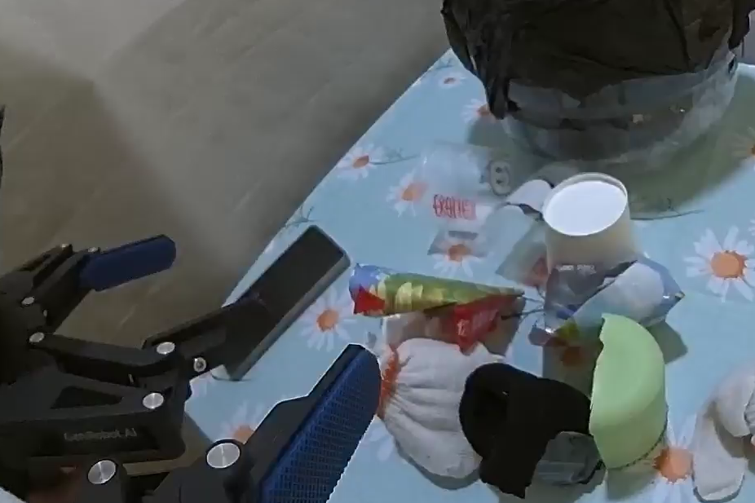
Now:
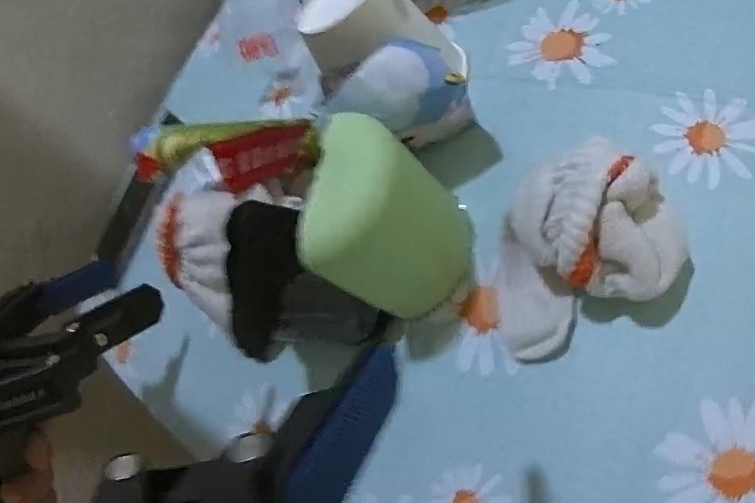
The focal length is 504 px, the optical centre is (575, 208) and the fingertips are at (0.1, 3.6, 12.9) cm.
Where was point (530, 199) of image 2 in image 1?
[739, 392]
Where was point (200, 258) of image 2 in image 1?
[422, 399]
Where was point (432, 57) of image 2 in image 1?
[666, 276]
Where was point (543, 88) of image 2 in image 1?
[716, 300]
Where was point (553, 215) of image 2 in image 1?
out of view
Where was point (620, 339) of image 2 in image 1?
out of view
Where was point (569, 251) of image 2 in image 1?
out of view
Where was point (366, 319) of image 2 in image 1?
[588, 468]
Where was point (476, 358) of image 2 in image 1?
[667, 499]
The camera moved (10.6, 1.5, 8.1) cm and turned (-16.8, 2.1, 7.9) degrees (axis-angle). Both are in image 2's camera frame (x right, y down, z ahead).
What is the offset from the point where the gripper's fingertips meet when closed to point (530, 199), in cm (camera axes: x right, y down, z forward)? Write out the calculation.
Match in image 1: (739, 392)
Lens distortion: too large to triangulate
Estimated depth ≈ 19.7 cm
Right of the camera = (x - centre x) * depth / focal length = (530 - 575) * 19.7 / 504 = -1.8 cm
Down from the camera = (y - centre y) * depth / focal length = (199 - 208) * 19.7 / 504 = -0.4 cm
From the fingertips = (right, down, depth) - fingertips = (-1.8, -0.4, 19.7) - (0.1, 3.6, 12.9) = (-1.9, -4.0, 6.8) cm
Is that point where the fingertips would close? no
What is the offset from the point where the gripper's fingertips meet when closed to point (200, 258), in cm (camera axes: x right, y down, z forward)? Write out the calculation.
Match in image 1: (422, 399)
Lens distortion: too large to triangulate
Estimated depth ≈ 20.8 cm
Right of the camera ≈ -19.6 cm
Down from the camera ≈ 2.6 cm
From the fingertips = (right, down, depth) - fingertips = (-19.6, 2.6, 20.8) - (0.1, 3.6, 12.9) = (-19.7, -1.0, 7.9) cm
Is that point where the fingertips would close? no
